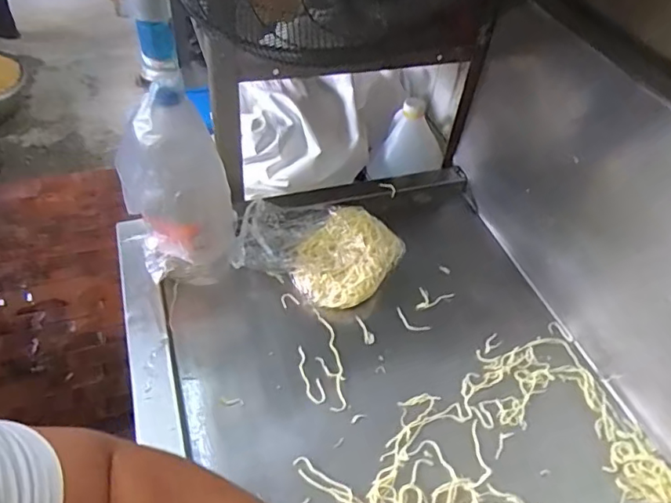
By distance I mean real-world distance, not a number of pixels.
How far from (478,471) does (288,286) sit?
35.5 cm

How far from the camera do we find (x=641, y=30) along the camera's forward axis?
2.525ft

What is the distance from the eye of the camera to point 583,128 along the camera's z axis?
1055 mm

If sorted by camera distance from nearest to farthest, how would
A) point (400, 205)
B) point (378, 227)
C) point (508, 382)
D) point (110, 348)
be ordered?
point (508, 382), point (378, 227), point (400, 205), point (110, 348)

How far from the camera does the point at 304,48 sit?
777mm

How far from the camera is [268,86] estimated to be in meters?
0.995

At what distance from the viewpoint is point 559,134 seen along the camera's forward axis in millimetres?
1051

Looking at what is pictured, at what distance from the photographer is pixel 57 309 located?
171.3cm

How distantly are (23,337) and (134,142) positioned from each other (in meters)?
1.324

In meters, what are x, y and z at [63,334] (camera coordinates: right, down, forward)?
(-0.856, 0.260, 1.680)

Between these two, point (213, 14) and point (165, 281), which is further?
point (165, 281)

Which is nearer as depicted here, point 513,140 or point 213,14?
point 213,14

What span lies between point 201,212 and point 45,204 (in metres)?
1.776

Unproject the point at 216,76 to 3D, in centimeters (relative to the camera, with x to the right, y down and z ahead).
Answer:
(-18.0, -26.5, 81.8)

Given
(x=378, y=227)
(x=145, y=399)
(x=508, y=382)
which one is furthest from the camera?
(x=378, y=227)

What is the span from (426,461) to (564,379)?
23.4cm

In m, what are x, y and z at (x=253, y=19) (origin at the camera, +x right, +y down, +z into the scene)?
(-0.110, -0.309, 0.722)

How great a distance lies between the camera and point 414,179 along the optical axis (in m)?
0.979

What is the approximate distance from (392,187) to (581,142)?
42.6 centimetres

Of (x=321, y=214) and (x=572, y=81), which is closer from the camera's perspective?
(x=321, y=214)

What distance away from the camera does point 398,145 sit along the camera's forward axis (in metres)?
1.014

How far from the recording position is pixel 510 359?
0.761 meters

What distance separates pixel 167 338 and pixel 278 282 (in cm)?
18.0
